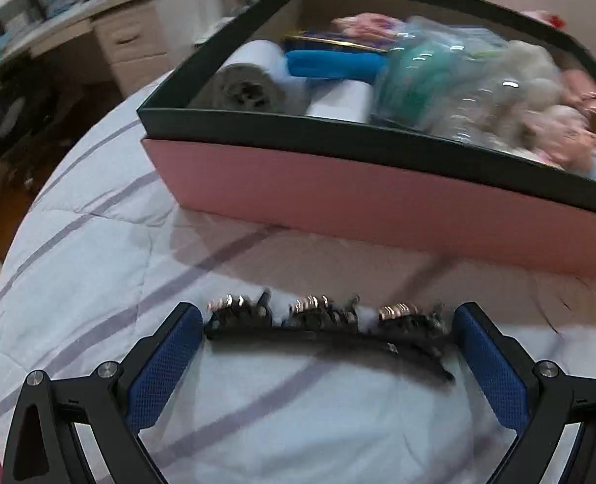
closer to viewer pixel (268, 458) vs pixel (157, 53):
Pixel (268, 458).
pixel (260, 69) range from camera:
10.4 cm.
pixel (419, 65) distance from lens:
11.7 cm.
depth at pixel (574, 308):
9.4 cm.
